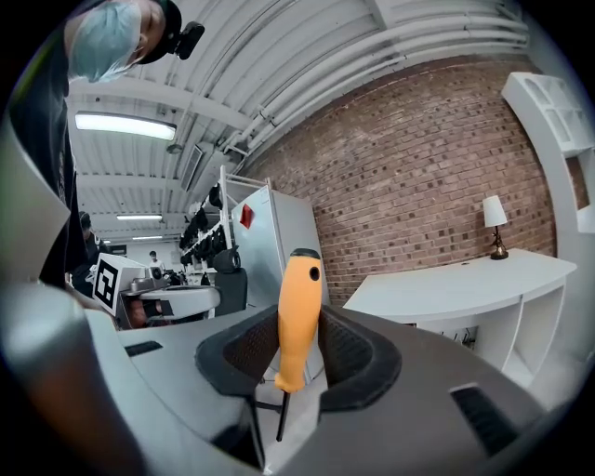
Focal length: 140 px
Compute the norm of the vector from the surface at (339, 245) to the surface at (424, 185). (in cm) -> 86.0 centimeters
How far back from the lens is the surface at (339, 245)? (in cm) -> About 126.3 centimeters.
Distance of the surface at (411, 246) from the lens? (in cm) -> 89.8 centimeters, roughly.
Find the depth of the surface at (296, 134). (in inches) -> Around 59.1 inches.
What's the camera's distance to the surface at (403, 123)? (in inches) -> Estimated at 32.2 inches.
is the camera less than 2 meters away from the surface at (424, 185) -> yes
